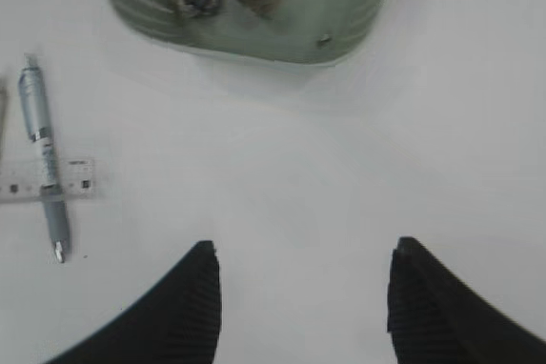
Along the line the hand is pointing, how far ahead of the fingertips does the grey pen near (32,93) lie? Reply in plain English.
Answer:
Close to 22.5 cm.
does the tool need to go right to center on the grey pen near (32,93)
Answer:
nope
